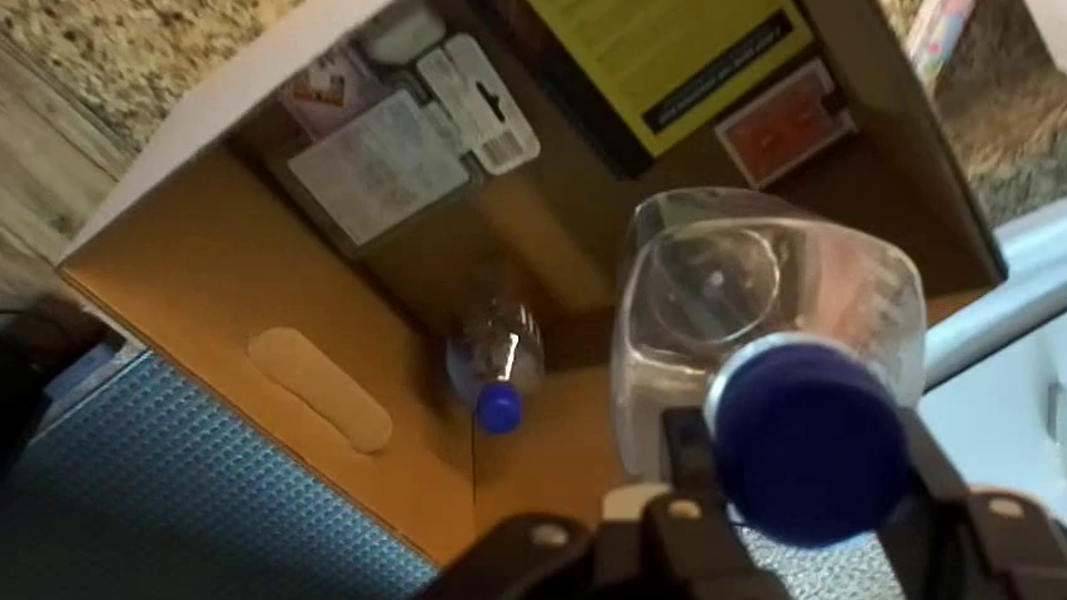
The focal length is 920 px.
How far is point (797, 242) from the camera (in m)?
0.194
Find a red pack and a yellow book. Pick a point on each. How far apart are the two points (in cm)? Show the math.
Red pack: at (781, 120), depth ≈ 69.5 cm
Yellow book: at (670, 32), depth ≈ 62.6 cm
Offset in the image plane ≈ 9.5 cm
Depth offset = 69.5 - 62.6 = 6.9 cm
Straight-line distance = sqrt(offset in the image plane^2 + depth offset^2) = sqrt(9.5^2 + 6.9^2) = 11.7 cm
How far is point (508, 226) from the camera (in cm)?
73.1
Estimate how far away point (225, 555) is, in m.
2.067
